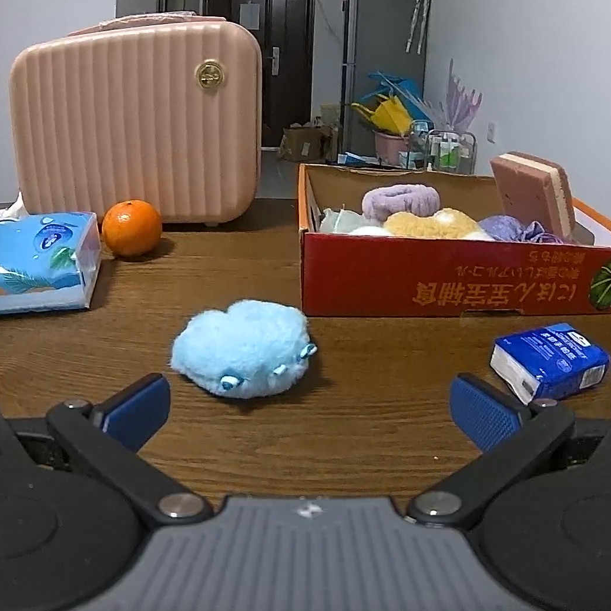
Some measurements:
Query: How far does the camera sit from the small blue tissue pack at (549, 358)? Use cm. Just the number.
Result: 25.2
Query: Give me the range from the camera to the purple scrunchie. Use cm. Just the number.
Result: 46.2
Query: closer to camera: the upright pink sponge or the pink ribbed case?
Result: upright pink sponge
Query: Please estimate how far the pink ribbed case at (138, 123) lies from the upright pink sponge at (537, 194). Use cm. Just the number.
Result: 41.4
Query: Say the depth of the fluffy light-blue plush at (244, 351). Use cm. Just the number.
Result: 24.3
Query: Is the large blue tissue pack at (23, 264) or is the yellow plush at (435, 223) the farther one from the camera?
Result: yellow plush
